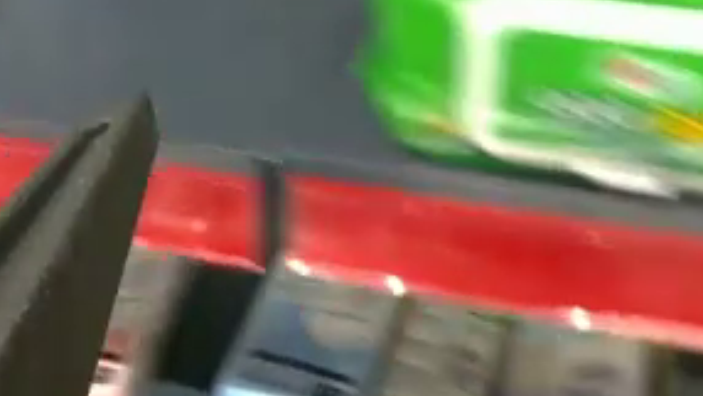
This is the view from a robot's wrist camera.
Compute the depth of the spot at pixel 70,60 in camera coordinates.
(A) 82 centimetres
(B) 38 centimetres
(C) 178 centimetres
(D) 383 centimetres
B
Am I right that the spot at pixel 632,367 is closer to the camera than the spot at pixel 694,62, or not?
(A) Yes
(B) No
B
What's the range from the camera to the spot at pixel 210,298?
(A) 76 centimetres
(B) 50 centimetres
A
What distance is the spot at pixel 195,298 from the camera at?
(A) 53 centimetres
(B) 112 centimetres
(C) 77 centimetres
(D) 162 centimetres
C
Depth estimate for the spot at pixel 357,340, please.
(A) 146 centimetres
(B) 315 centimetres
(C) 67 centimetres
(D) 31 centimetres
C
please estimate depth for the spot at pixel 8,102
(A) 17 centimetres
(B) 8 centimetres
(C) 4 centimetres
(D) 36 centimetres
D
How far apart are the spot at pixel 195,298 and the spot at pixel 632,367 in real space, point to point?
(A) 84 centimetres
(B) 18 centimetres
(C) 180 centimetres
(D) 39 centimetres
D
